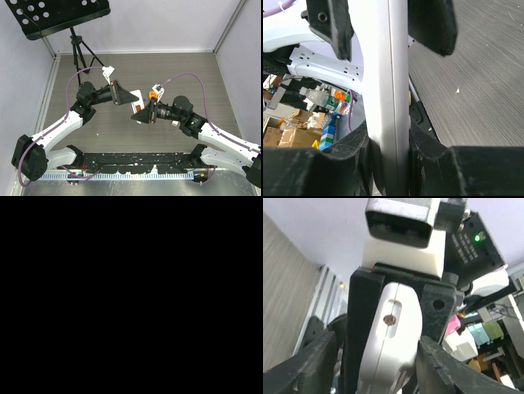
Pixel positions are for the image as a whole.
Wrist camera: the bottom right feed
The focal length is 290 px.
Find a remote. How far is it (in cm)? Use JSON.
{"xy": [389, 342], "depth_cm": 13.0}
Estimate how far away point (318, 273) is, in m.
0.769
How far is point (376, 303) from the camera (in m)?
0.190
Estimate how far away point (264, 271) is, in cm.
58.6
